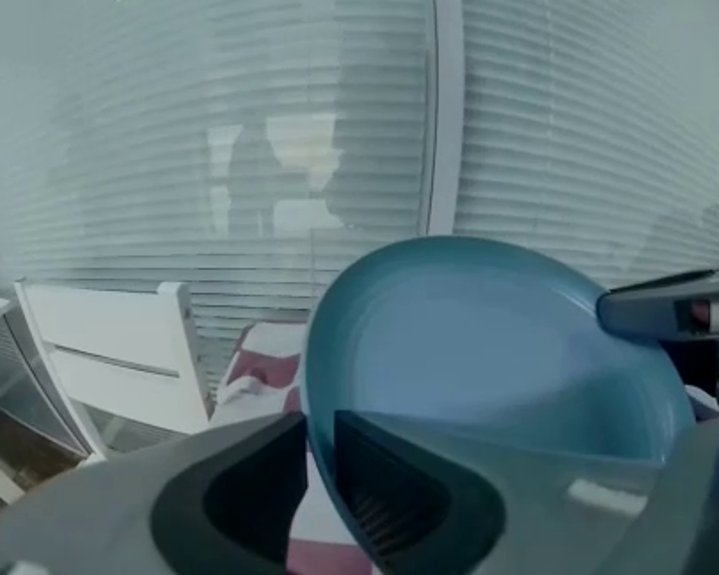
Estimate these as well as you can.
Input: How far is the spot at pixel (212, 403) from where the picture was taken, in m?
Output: 0.306 meters.
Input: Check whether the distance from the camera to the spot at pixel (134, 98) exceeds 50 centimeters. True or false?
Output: False.
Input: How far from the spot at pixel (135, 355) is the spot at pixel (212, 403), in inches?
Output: 4.7 inches.
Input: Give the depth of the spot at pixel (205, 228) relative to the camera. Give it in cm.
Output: 32.7 centimeters.
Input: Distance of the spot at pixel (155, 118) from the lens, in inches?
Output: 10.0 inches.
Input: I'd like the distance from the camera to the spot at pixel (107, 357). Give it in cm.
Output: 27.2 centimeters.
